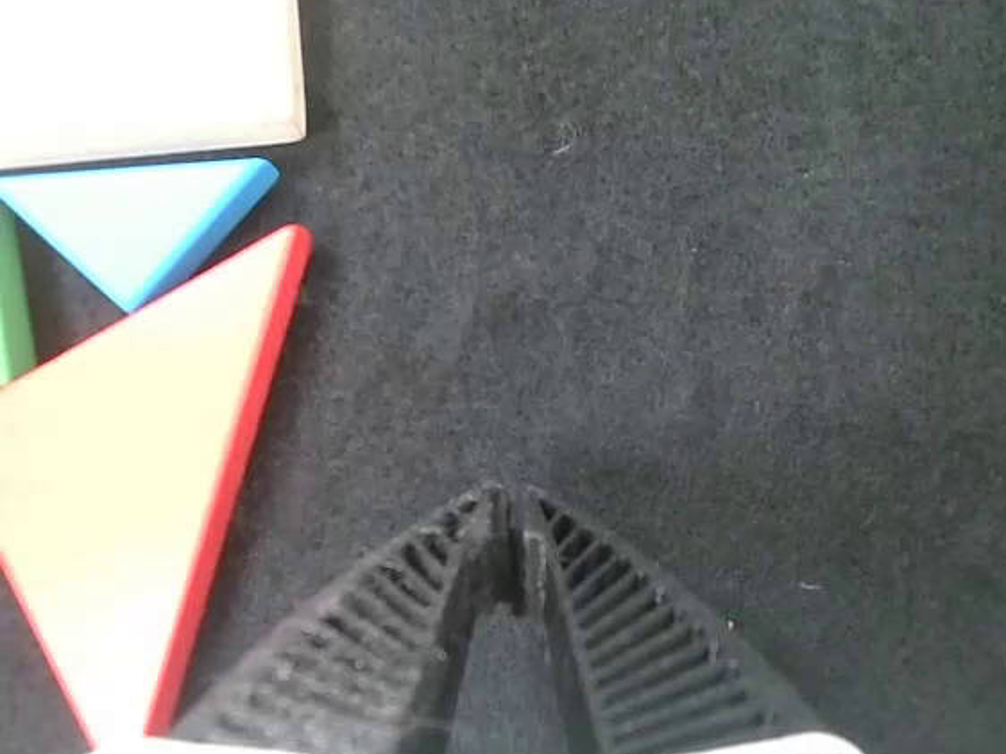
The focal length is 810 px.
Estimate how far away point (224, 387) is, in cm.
13.4
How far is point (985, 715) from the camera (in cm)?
13.1
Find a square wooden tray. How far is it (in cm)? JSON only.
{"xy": [144, 68], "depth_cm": 14.1}
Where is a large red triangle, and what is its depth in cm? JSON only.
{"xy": [124, 464], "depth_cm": 13.4}
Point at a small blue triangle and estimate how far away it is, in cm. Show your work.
Pixel: (135, 222)
Endpoints: (138, 165), (148, 299)
Size in pixels = √((148 − 138)² + (299 − 165)²) = 134 px
Real size ≈ 2.3 cm
Distance from the camera = focal length × real size ÷ size in pixels = 810 × 2.3 ÷ 134 = 13.9 cm
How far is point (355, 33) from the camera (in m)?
0.141
